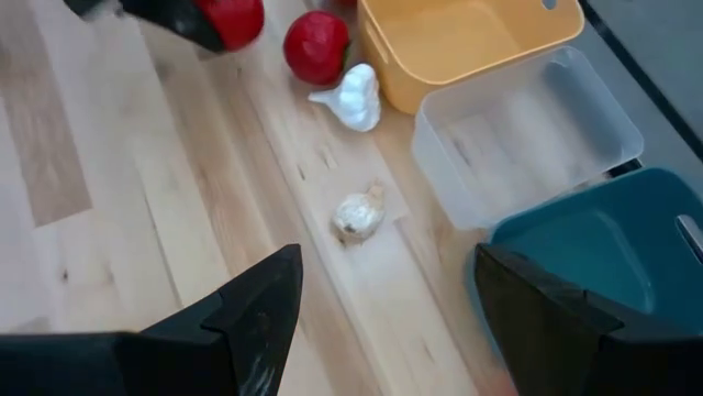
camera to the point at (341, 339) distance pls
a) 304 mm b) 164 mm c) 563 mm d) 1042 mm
a
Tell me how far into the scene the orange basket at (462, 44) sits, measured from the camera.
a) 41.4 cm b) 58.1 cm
a
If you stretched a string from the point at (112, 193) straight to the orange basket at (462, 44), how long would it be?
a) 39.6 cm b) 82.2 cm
a
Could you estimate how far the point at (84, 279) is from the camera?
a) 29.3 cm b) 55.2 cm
a
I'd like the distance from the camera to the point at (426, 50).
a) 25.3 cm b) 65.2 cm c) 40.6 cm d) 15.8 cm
c
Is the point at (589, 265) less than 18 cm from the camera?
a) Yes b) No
b
